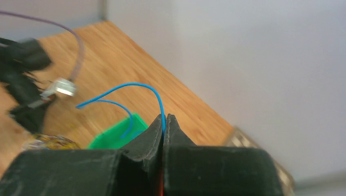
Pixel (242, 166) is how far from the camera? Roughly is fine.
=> Roughly 0.03m.
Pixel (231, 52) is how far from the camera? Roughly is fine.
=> Roughly 0.61m.
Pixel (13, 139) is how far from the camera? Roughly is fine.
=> Roughly 0.49m.
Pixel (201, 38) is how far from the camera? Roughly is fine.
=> Roughly 0.66m.
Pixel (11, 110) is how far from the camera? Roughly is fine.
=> Roughly 0.40m.
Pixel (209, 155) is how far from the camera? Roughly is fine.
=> Roughly 0.03m.
